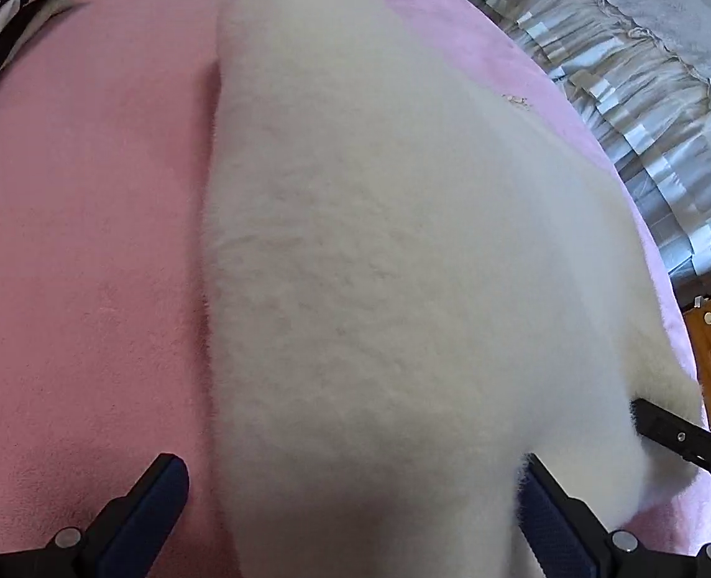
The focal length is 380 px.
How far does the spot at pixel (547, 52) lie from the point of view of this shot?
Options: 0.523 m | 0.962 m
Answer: 0.962 m
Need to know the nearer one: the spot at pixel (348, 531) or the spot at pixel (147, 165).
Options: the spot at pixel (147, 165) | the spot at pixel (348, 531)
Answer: the spot at pixel (348, 531)
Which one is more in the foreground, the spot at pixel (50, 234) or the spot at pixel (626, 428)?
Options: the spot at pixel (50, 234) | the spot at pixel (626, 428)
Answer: the spot at pixel (50, 234)
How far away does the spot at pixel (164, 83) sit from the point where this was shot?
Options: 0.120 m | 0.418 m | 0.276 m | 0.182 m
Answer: 0.182 m
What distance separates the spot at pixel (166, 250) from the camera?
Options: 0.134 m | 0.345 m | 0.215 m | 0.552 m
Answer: 0.134 m
